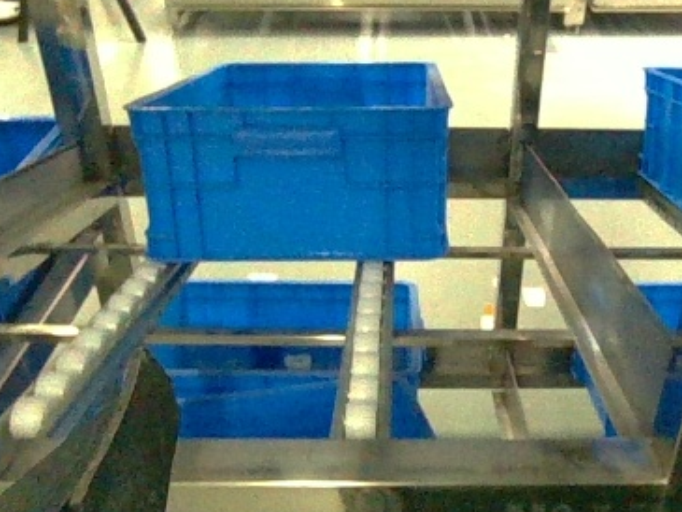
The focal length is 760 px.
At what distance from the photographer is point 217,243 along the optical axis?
31.27 inches

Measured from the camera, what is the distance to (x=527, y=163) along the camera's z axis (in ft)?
3.539

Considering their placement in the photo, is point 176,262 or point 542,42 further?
point 542,42

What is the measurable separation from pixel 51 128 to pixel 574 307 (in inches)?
36.30

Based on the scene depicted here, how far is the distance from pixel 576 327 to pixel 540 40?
48.5cm

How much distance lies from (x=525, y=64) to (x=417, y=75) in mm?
159

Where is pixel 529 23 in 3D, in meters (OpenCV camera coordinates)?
(0.260, -0.322, 1.007)

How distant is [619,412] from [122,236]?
88.0 centimetres

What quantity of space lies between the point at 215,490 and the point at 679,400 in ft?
0.966

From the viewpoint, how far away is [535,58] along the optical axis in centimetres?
103.7

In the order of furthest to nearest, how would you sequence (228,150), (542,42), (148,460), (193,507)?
(542,42) → (228,150) → (193,507) → (148,460)

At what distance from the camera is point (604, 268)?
65.9 cm

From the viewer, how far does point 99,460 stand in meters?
0.086

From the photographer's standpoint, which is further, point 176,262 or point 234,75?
point 234,75

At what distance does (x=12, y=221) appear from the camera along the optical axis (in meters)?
0.976

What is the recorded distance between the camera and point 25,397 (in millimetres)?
575

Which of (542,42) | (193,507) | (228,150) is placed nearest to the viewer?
(193,507)

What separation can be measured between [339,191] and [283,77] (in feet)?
1.381

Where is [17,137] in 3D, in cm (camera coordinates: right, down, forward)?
(-51.6, -19.4, 127.8)

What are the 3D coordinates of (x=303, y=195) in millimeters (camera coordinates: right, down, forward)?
(-35, -62, 766)

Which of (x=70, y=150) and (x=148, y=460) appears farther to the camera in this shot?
(x=70, y=150)

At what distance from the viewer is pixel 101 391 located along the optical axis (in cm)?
64.1

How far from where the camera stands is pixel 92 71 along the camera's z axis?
3.597ft
